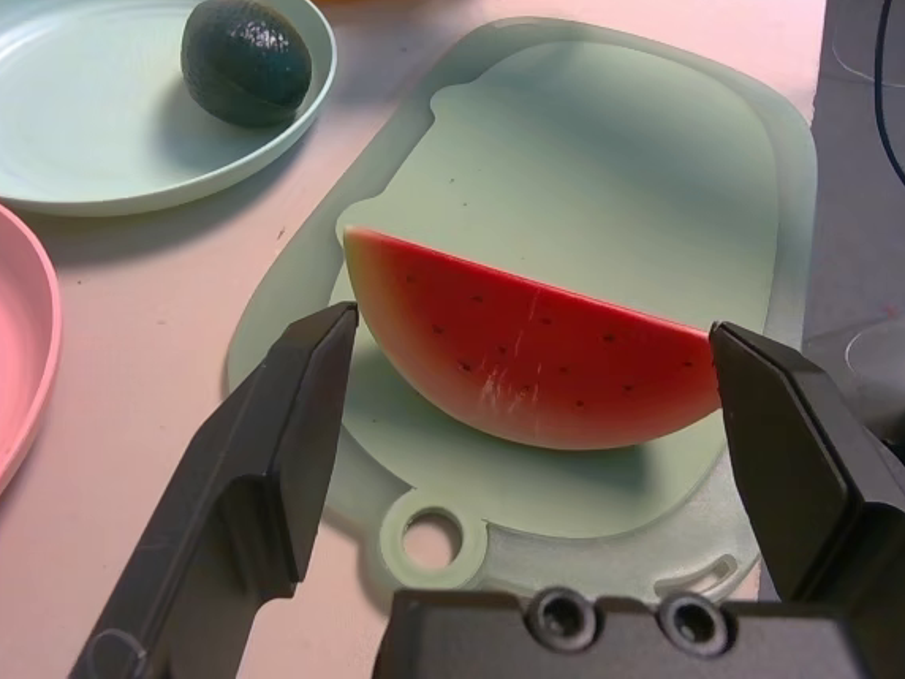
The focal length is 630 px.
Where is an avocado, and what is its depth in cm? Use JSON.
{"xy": [246, 60], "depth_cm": 28.4}
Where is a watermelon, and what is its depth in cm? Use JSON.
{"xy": [533, 363], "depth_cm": 18.3}
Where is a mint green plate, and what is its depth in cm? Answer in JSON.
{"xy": [90, 125], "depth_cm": 30.5}
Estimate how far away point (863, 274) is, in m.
1.237
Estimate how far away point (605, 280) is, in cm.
27.2
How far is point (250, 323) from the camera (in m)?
0.245
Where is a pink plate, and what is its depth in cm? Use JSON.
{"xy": [16, 279], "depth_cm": 23.9}
